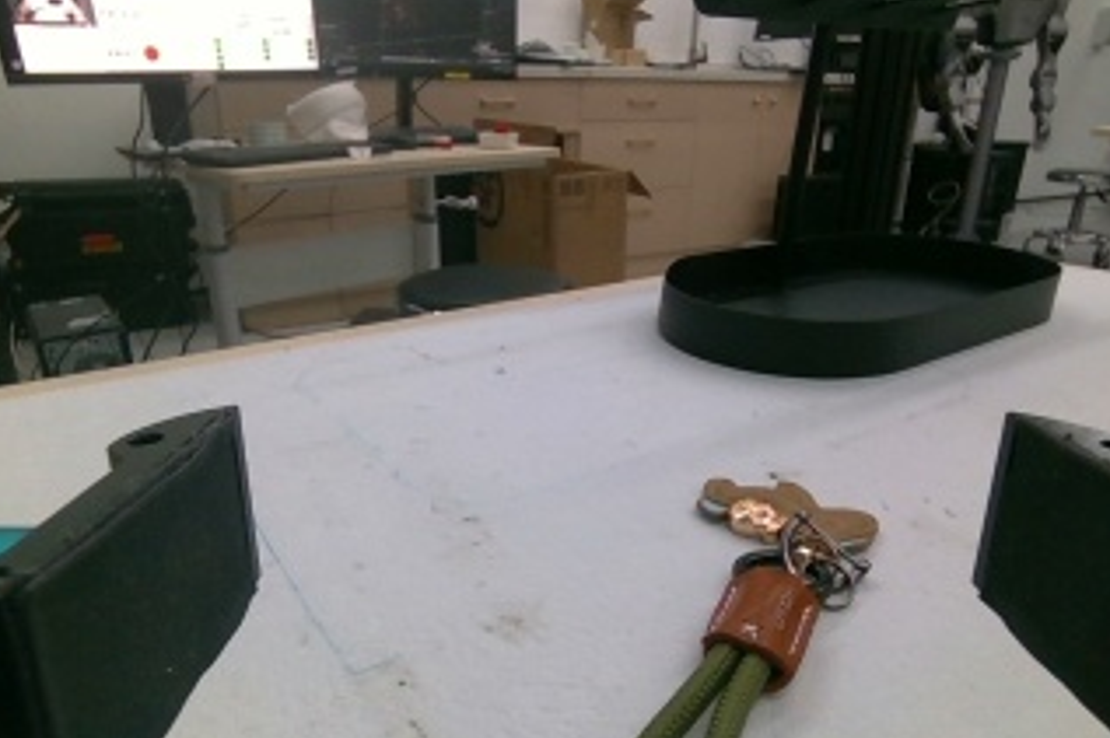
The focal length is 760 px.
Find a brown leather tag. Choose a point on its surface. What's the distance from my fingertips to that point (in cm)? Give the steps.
Where the fingertips would meet: at (604, 448), depth ≈ 11.4 cm
Brown leather tag: at (768, 606), depth ≈ 18.9 cm
Forward = object depth - fingertip depth = 18.9 - 11.4 = 7.5 cm
Right of the fingertips ≈ 4.8 cm
Down from the fingertips ≈ 4.5 cm
Straight-line distance = √(forward² + right² + down²) = √(7.5² + 4.8² + 4.5²) = 10.0 cm
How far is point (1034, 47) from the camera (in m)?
3.454
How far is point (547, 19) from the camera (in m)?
3.007
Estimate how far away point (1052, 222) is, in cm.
404.7
